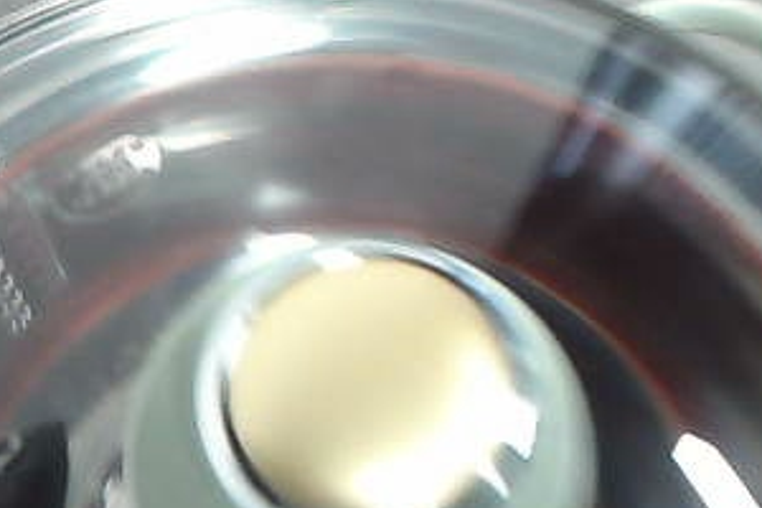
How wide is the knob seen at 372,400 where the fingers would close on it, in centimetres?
3.9 centimetres.
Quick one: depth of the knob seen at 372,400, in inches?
6.3 inches.
